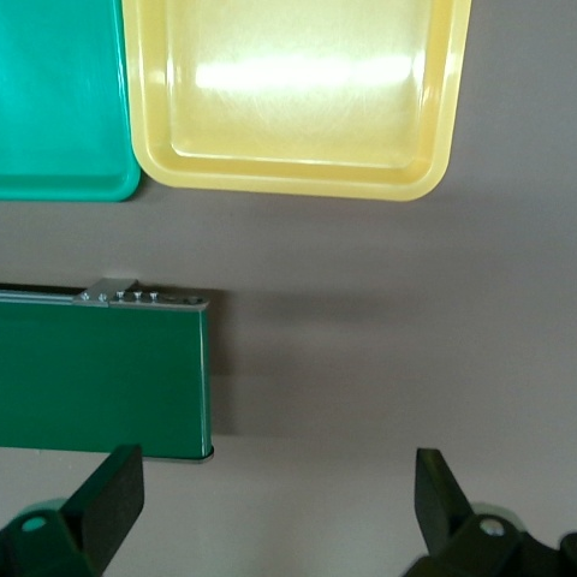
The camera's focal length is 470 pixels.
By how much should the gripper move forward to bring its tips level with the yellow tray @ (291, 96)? It's 25.6 centimeters.
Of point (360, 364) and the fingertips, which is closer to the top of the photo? Point (360, 364) is nearer the top of the photo than the fingertips.
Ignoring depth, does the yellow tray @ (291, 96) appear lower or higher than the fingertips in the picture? In the picture, the yellow tray @ (291, 96) appears higher than the fingertips.
